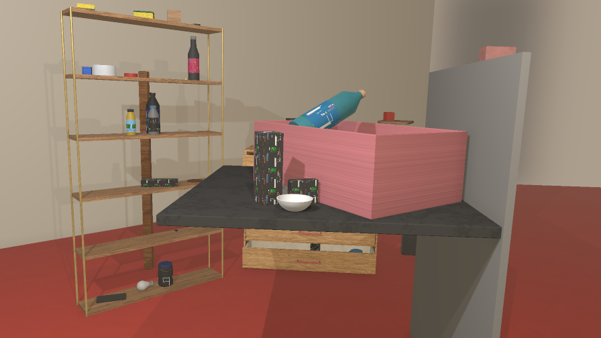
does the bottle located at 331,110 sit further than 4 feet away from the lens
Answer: Yep
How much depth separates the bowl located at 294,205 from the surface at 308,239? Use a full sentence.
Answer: Compared with the bowl located at 294,205, the surface at 308,239 is farther from the lens by 5 feet.
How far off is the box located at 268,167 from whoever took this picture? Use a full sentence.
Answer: The range from the camera to the box located at 268,167 is 4 feet.
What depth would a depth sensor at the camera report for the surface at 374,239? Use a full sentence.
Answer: The distance between the lens and the surface at 374,239 is 9 feet.
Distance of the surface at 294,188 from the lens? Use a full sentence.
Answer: The surface at 294,188 sits 4 feet from the camera.
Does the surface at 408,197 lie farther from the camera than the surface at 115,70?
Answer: Nope
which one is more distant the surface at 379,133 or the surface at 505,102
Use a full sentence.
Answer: Given the surface at 379,133 and the surface at 505,102, the farther one from the lens is the surface at 379,133.
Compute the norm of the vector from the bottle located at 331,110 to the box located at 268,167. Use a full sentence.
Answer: The distance of the bottle located at 331,110 from the box located at 268,167 is about 1 foot.
